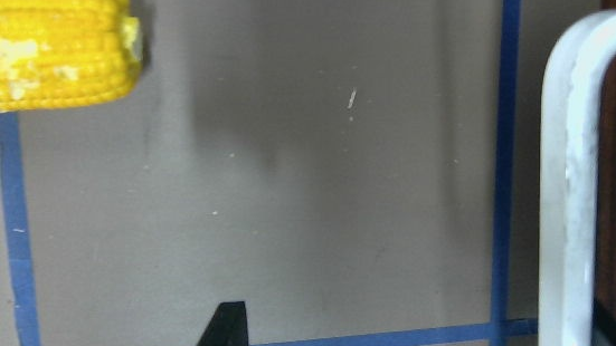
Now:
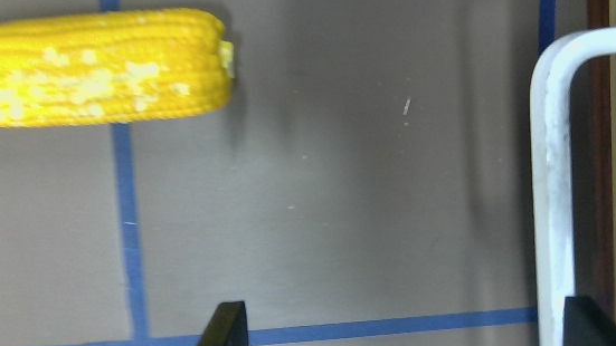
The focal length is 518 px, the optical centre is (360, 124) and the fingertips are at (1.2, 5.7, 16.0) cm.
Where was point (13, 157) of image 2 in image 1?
out of view
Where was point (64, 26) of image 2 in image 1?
out of view
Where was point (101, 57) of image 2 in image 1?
out of view
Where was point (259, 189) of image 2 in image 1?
[177, 191]
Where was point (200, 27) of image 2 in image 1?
out of view
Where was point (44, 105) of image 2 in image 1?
out of view
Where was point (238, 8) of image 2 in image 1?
out of view
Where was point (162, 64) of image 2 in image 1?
[43, 42]
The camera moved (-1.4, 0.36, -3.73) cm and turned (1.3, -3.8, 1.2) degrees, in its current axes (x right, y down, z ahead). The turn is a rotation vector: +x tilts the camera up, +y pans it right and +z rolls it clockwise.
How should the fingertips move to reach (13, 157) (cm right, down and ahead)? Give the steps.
In image 1: out of view, so can't triangulate
Depth by eye ≈ 27.3 cm
Right of the camera = (x - centre x) * depth / focal length = (13 - 360) * 27.3 / 518 = -18.3 cm
Down from the camera = (y - centre y) * depth / focal length = (157 - 124) * 27.3 / 518 = 1.7 cm
From the fingertips = (right, down, depth) - fingertips = (-18.3, 1.7, 27.3) - (1.2, 5.7, 16.0) = (-19.5, -4.0, 11.3) cm
Between the fingers? no
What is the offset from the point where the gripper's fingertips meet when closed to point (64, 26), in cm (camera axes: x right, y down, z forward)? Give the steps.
In image 1: out of view, so can't triangulate
Depth by eye ≈ 23.2 cm
Right of the camera = (x - centre x) * depth / focal length = (64 - 360) * 23.2 / 518 = -13.3 cm
Down from the camera = (y - centre y) * depth / focal length = (26 - 124) * 23.2 / 518 = -4.4 cm
From the fingertips = (right, down, depth) - fingertips = (-13.3, -4.4, 23.2) - (1.2, 5.7, 16.0) = (-14.5, -10.1, 7.2) cm
Between the fingers? no
